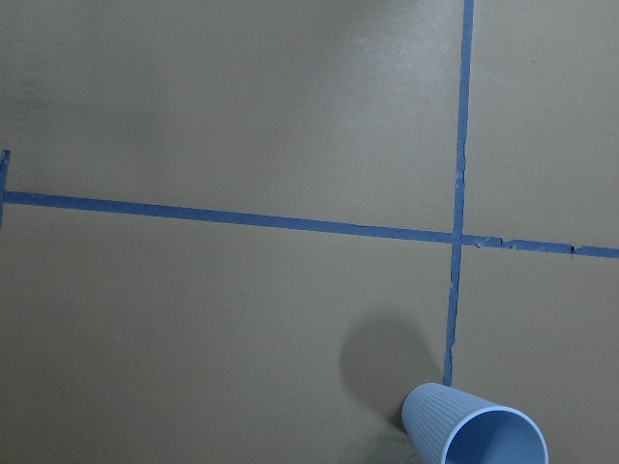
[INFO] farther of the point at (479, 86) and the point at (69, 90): The point at (479, 86).
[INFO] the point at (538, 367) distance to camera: 441 mm.
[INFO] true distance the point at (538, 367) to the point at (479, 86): 282 mm.
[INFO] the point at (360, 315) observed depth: 411 mm.
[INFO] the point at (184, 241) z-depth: 386 mm.
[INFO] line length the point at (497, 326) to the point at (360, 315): 138 mm.
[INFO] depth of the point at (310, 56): 412 mm.
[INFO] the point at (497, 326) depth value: 435 mm.
